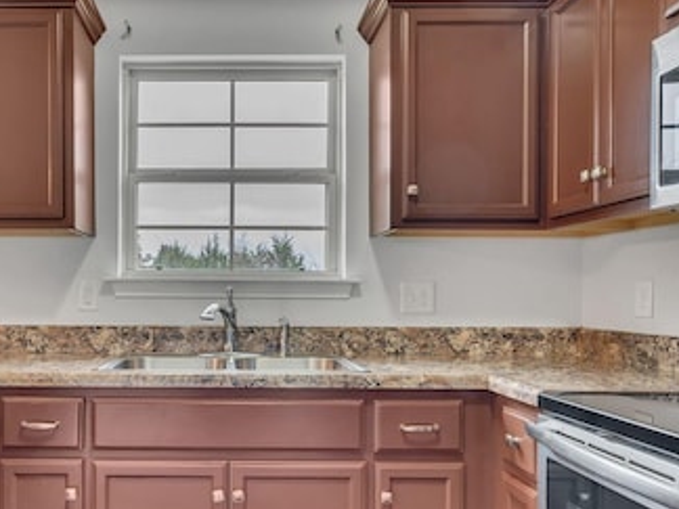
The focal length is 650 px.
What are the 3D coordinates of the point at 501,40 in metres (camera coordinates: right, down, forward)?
(0.53, -0.71, 2.36)

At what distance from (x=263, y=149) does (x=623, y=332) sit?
150cm

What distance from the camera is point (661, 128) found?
159 cm

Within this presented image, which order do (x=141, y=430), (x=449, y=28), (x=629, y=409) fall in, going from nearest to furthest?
(x=629, y=409) → (x=141, y=430) → (x=449, y=28)

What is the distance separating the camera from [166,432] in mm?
1841

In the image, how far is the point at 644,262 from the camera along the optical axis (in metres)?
2.38

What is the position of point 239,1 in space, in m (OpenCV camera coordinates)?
(-0.41, -1.02, 2.65)

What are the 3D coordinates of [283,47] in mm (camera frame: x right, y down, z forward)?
(-239, -833, 2673)

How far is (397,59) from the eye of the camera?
7.64 feet

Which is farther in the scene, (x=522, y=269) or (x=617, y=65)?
(x=522, y=269)

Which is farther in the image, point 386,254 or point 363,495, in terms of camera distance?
point 386,254

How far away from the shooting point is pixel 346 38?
269cm

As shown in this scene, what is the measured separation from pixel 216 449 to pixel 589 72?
1.58 m

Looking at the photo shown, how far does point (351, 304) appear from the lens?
2.60 meters

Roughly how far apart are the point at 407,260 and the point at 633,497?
150 cm

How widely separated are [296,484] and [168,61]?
5.61 ft

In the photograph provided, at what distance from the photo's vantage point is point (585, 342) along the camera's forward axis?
264 cm

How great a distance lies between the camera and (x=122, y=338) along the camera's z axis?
240cm

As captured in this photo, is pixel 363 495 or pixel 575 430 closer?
pixel 575 430

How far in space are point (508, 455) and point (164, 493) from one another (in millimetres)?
1000

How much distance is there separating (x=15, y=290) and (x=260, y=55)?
1.36m

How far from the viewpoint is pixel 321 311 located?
8.47 feet

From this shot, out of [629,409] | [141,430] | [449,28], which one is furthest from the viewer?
[449,28]
